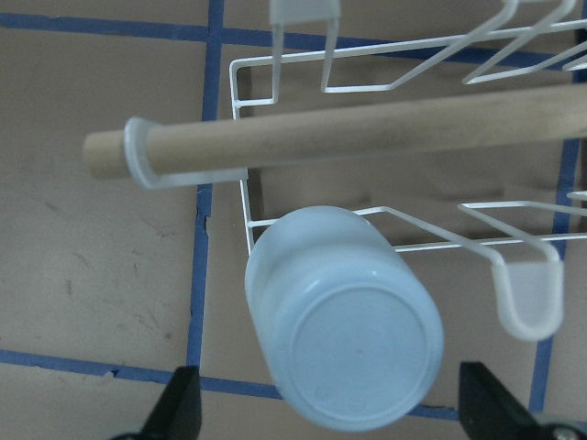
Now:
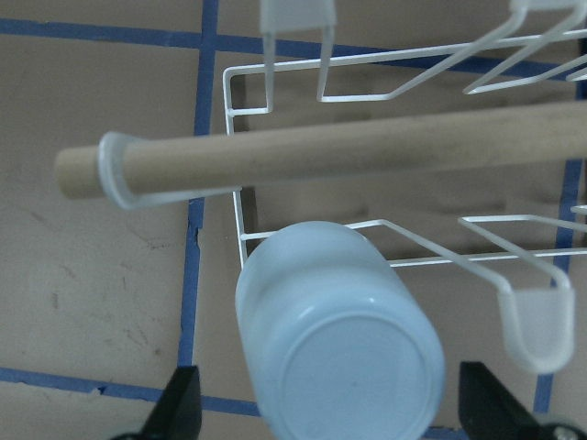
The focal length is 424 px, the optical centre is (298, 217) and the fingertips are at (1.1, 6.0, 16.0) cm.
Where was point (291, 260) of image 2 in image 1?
[298, 240]
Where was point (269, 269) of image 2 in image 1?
[277, 248]
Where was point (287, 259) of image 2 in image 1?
[294, 239]
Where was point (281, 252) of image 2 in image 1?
[288, 233]
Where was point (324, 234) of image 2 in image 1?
[329, 216]
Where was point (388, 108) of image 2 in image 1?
[389, 97]
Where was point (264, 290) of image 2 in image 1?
[273, 267]
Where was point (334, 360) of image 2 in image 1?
[339, 329]
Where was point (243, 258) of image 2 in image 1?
[250, 245]
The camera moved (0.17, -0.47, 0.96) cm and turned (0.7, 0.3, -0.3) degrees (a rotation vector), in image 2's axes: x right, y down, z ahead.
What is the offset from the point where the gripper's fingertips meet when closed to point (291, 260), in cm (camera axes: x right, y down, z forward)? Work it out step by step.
In image 1: (298, 240)
Lens distortion: small
With the camera's turn undone = (298, 240) rotated by (-0.7, -0.3, 0.3) degrees = (296, 245)
Parallax in y = 245 - 260 = -15 px
Pixels from centre = 245 - 217 = 28 px
Depth = (focal length * move down - pixels from centre * move ahead) / parallax = (424 * (-0.47) - 28 * 0.96) / (-15) = (-199.28 - 26.88) / (-15) = -226.16 / (-15) = 15.1 cm
Right of the camera = (x - centre x) * depth / focal length = (291 - 298) * 15.1 / 424 = -0.2 cm
Down from the camera = (y - centre y) * depth / focal length = (260 - 217) * 15.1 / 424 = 1.5 cm
From the fingertips = (right, down, depth) - fingertips = (-0.2, 1.5, 15.1) - (1.1, 6.0, 16.0) = (-1.3, -4.5, -0.9) cm
Between the fingers? no
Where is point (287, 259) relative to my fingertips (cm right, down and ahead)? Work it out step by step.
In image 1: (294, 239)
Lens distortion: small
With the camera's turn undone = (294, 239) rotated by (-0.7, -0.3, 0.3) degrees = (292, 244)
Parallax in y = 244 - 259 = -15 px
Pixels from centre = 244 - 217 = 27 px
Depth = (focal length * move down - pixels from centre * move ahead) / parallax = (424 * (-0.47) - 27 * 0.96) / (-15) = (-199.28 - 25.92) / (-15) = -225.2 / (-15) = 15.0 cm
Right of the camera = (x - centre x) * depth / focal length = (287 - 298) * 15.0 / 424 = -0.4 cm
Down from the camera = (y - centre y) * depth / focal length = (259 - 217) * 15.0 / 424 = 1.5 cm
From the fingertips = (right, down, depth) - fingertips = (-0.4, 1.5, 15.0) - (1.1, 6.0, 16.0) = (-1.5, -4.5, -1.0) cm
Between the fingers? no
